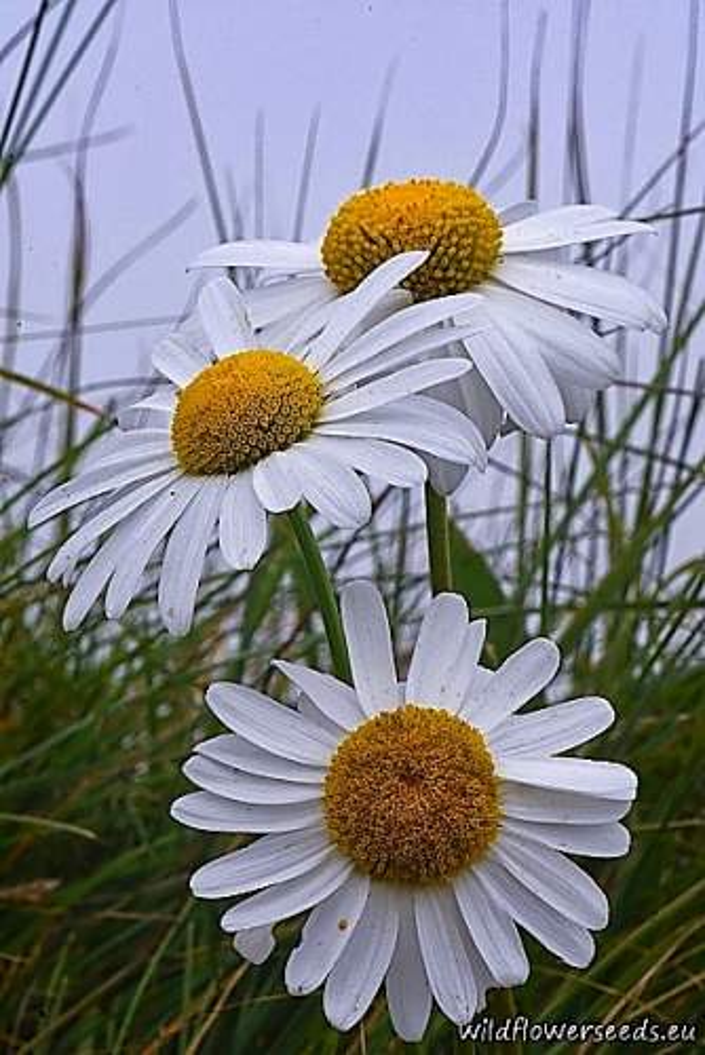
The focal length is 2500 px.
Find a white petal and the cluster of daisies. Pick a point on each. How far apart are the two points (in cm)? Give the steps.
White petal: at (585, 292), depth ≈ 27.5 cm
Cluster of daisies: at (372, 743), depth ≈ 25.8 cm
Offset in the image plane ≈ 5.4 cm
Depth offset = 27.5 - 25.8 = 1.7 cm
Distance = √(offset in the image plane² + depth offset²) = √(5.4² + 1.7²) = 5.7 cm
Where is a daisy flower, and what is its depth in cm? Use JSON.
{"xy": [486, 264], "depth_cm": 28.1}
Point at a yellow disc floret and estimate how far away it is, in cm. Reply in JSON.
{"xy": [412, 796], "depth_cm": 25.3}
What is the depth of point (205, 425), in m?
0.265
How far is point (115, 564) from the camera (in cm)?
26.4
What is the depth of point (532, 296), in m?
0.276
